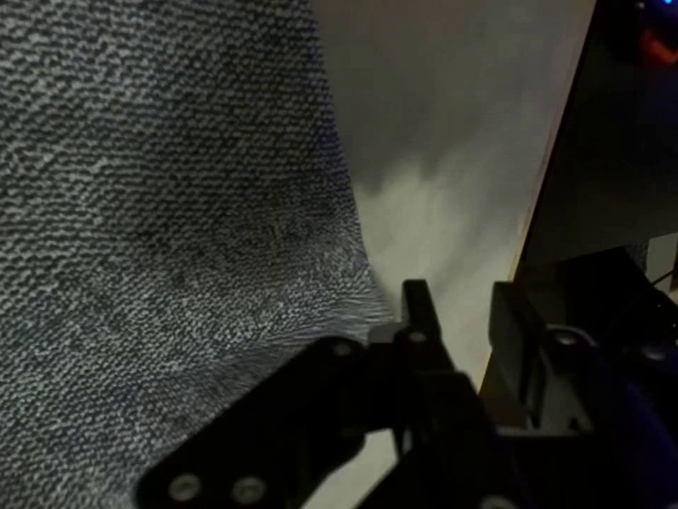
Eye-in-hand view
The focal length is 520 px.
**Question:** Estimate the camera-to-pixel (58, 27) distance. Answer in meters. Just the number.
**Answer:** 0.148

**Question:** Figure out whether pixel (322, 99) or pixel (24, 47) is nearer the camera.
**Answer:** pixel (24, 47)

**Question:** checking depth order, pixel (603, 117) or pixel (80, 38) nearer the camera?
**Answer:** pixel (80, 38)

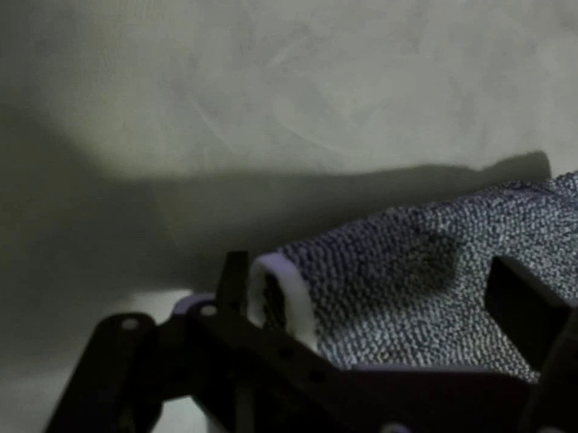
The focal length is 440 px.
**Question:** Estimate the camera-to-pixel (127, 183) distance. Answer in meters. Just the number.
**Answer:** 0.157

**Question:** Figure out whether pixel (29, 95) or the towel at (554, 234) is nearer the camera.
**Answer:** pixel (29, 95)

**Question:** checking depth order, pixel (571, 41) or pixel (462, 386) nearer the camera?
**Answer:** pixel (462, 386)

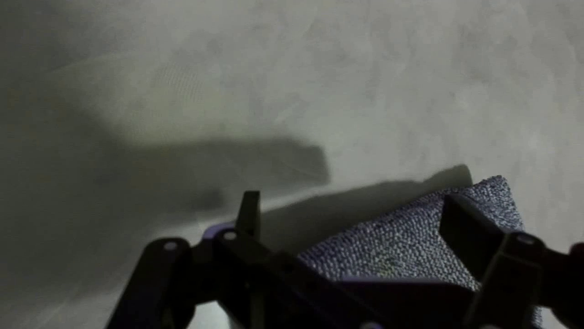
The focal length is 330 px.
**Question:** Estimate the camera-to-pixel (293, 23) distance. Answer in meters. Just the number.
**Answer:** 0.204

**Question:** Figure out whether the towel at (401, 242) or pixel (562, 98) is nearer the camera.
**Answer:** towel at (401, 242)

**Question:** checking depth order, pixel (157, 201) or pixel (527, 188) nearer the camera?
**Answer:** pixel (157, 201)

